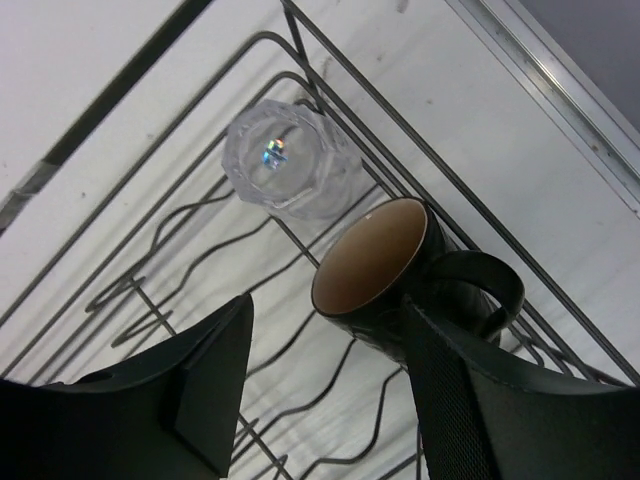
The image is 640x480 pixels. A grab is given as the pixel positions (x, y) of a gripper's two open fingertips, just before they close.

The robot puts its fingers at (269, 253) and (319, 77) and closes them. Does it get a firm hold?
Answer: Yes

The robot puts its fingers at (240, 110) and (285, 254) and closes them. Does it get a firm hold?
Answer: Yes

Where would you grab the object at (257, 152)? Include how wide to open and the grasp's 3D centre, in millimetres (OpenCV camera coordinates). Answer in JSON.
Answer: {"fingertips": [[268, 231], [321, 97]], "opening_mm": 71, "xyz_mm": [-17, -40, 194]}

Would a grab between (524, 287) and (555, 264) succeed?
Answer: Yes

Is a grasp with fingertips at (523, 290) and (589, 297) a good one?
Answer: No

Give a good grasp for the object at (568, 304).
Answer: [[541, 312], [581, 283]]

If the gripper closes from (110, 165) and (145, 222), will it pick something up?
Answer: Yes

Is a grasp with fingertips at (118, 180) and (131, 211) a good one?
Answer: Yes

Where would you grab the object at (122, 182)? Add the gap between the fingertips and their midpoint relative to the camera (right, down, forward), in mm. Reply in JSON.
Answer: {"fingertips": [[117, 174], [138, 213]], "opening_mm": 34, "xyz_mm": [-147, -39, 287]}

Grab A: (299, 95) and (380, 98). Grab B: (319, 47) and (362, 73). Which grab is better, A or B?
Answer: B

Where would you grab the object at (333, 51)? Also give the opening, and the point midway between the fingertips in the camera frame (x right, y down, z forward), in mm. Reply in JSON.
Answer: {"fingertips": [[297, 40], [387, 81]], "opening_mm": 66, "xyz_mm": [8, -118, 248]}

